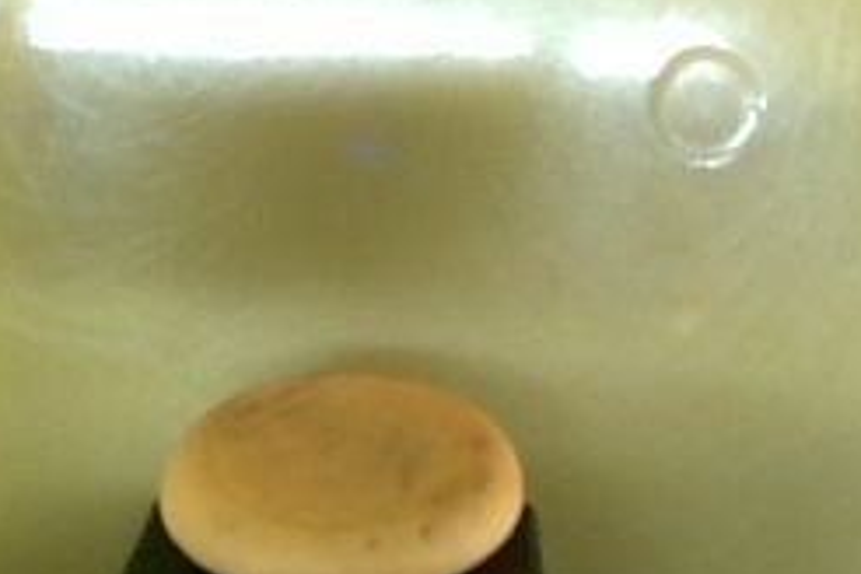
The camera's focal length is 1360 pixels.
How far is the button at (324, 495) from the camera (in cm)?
14.2
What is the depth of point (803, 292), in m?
0.195
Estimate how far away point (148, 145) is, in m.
0.192
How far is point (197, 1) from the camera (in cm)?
19.2
